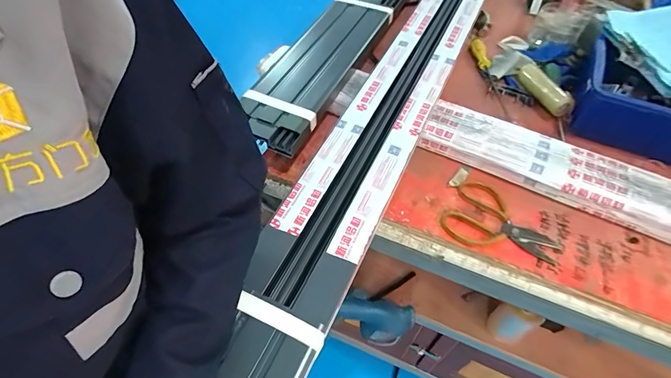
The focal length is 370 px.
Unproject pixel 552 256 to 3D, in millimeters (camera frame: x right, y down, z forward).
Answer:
(325, 101, 560)

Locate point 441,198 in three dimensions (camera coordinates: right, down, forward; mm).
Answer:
(177, 16, 625)

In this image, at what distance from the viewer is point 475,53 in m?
0.845

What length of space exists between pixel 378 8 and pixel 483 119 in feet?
1.179

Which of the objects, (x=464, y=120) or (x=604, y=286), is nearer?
(x=604, y=286)

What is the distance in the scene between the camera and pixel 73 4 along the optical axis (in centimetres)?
16.3

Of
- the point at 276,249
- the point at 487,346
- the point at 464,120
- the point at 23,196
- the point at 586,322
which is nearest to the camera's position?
the point at 23,196

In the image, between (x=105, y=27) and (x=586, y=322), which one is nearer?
(x=105, y=27)

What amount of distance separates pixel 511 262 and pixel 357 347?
2.422 ft

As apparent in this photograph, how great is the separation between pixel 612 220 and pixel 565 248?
0.099m

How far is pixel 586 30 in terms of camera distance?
0.792 m

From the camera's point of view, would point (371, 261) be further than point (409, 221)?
Yes

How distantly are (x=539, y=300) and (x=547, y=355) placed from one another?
9.68 inches

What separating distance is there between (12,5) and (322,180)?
43.7 centimetres

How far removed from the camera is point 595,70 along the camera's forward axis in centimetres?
71.5

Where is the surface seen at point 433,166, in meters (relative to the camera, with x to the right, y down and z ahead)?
(0.173, -0.039, 0.664)

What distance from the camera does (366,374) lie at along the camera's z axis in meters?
1.135

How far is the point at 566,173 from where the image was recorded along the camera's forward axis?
1.977ft

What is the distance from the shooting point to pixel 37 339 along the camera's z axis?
0.206 m

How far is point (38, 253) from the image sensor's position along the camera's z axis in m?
0.187

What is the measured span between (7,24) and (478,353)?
2.984 ft

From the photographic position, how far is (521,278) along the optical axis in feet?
1.833

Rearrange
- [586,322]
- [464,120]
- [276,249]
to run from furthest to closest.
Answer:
1. [464,120]
2. [586,322]
3. [276,249]
